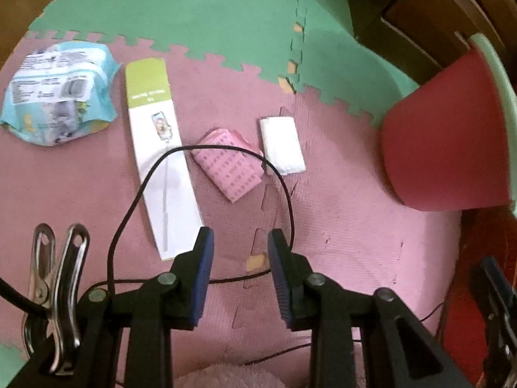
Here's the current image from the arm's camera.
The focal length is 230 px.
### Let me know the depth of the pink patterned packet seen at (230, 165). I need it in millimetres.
284 mm

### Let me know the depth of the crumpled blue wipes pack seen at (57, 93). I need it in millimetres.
208 mm

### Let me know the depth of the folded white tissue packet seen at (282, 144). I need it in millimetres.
301 mm

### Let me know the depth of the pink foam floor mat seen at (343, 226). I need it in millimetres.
307 mm

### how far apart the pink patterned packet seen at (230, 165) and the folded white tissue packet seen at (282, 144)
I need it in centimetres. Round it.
8 cm

